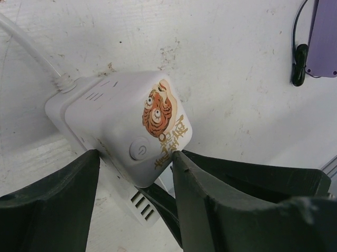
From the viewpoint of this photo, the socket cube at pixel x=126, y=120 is 12 cm away.
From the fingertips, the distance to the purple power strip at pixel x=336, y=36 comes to 39 cm.
